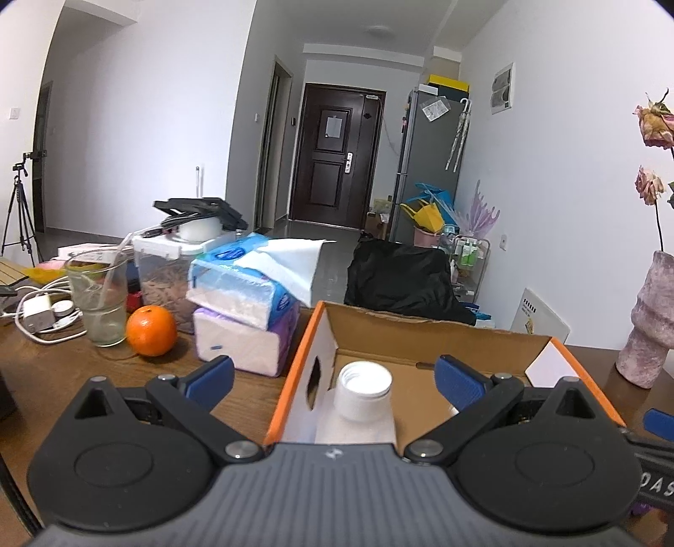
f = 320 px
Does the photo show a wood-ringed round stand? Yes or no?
No.
Give a pixel on an orange, and its distance along the optical axis in meters. Don't guess: give missing if it isn't shown.
151,331, 0.30m
